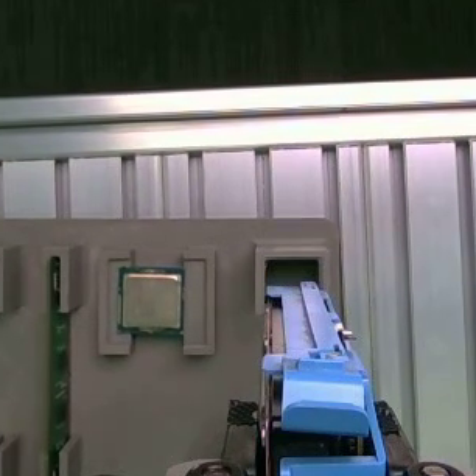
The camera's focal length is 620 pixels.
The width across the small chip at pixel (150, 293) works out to 3 cm.
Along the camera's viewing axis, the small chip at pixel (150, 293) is 34 cm out.
